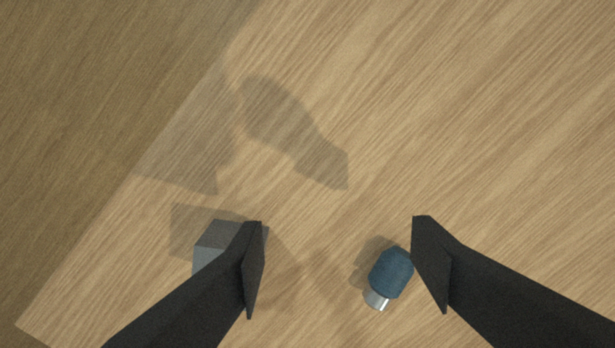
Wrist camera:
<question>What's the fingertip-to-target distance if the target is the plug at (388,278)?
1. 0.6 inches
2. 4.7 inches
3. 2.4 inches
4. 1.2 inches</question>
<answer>3. 2.4 inches</answer>
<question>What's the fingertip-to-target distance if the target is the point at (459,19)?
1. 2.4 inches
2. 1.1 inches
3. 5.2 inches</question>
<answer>3. 5.2 inches</answer>
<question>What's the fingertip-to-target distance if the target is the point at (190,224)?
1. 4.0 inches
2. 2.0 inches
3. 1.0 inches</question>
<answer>1. 4.0 inches</answer>
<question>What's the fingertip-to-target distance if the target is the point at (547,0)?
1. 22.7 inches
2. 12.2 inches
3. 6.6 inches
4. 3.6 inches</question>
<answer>3. 6.6 inches</answer>
